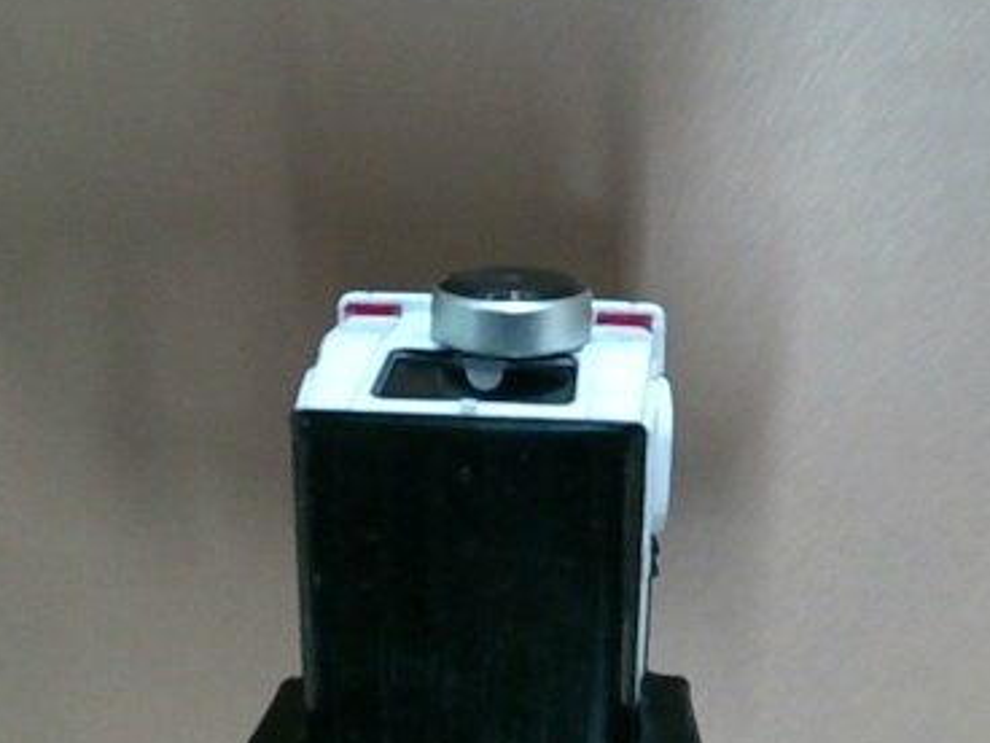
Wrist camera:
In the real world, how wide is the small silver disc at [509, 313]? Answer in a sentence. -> Side to side, the width of the small silver disc at [509, 313] is about 0.020 metres.
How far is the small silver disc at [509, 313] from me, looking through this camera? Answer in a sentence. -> Measured from the camera, the small silver disc at [509, 313] is 0.126 metres away.
